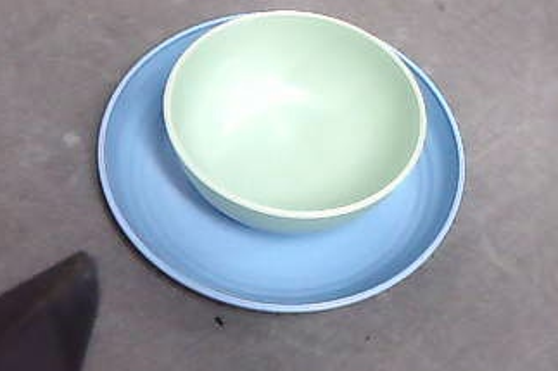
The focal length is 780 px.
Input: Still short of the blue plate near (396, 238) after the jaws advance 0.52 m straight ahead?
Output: No
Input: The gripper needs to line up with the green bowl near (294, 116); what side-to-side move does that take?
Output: 0.060 m to the left
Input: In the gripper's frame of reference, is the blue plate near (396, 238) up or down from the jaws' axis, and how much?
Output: 0.160 m down
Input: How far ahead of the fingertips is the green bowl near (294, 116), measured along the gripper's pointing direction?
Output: Roughly 0.332 m
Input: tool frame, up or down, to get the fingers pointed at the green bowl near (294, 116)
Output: Down
